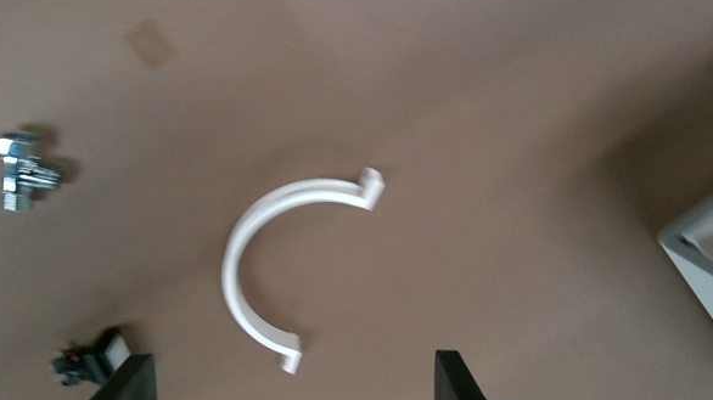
**Question:** Can you tell me the distance from the gripper's fingers to the white C-shaped clip in centimeters? No need to be exact. Just the number.
**Answer:** 22

